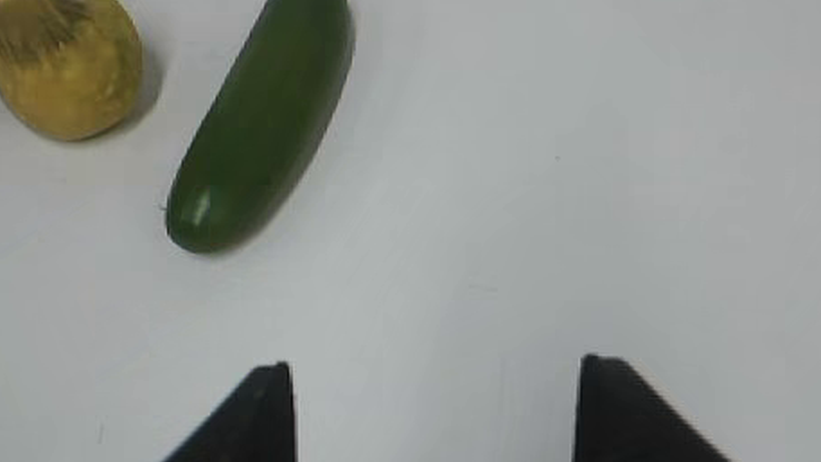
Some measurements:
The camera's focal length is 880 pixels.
Prompt: Could you tell me how far to the left or right the pear is from the fingers? No need to be exact.
Response: 157 millimeters left

Prompt: Project the fingertip-to-pear vector onto the approach axis: how long is it? No need to be exact.
Response: around 292 millimeters

